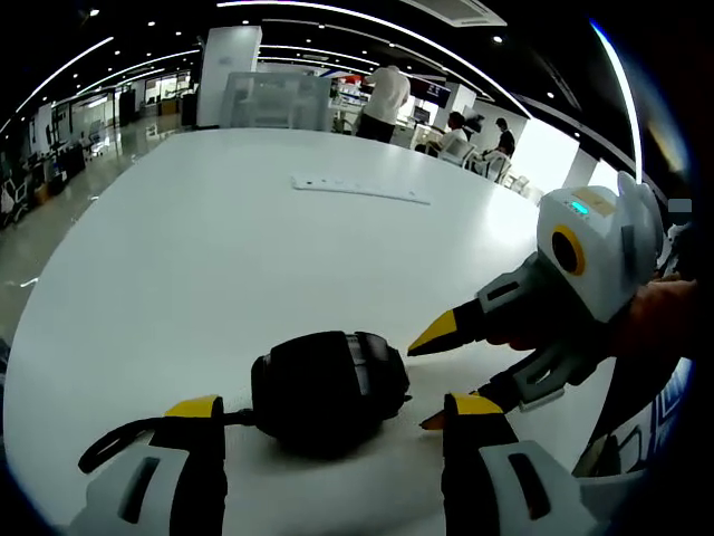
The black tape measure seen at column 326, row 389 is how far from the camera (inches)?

3.3 in

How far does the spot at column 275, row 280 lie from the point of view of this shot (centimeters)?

22.8 cm

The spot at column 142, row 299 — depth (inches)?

6.7 in

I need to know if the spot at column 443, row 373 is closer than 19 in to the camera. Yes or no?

Yes

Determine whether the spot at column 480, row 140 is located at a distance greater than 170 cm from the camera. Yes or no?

Yes

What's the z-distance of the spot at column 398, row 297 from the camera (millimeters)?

249 mm

